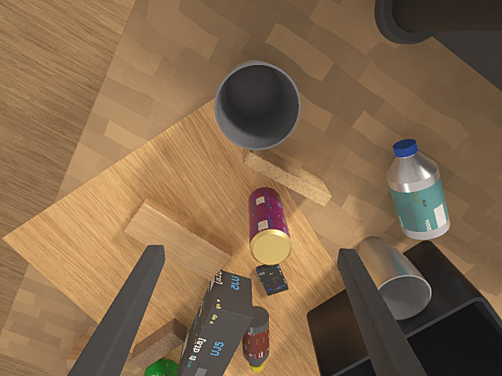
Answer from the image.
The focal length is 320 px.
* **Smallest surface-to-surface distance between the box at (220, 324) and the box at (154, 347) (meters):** 0.006 m
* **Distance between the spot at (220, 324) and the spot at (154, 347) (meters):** 0.184 m
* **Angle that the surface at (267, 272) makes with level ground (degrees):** 1°
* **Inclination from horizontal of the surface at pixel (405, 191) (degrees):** 42°
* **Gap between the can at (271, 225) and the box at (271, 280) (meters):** 0.092 m
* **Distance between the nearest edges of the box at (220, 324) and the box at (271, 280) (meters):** 0.017 m
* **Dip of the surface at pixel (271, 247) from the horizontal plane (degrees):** 0°
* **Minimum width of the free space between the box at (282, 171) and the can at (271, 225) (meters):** 0.031 m
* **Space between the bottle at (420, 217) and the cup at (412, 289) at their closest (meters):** 0.026 m
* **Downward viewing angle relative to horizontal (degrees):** 66°
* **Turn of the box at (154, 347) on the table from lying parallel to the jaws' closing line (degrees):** 41°
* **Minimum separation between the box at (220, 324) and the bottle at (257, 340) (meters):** 0.005 m
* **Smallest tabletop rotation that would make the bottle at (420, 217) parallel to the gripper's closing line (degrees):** 65°
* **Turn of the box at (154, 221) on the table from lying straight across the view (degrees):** 37°
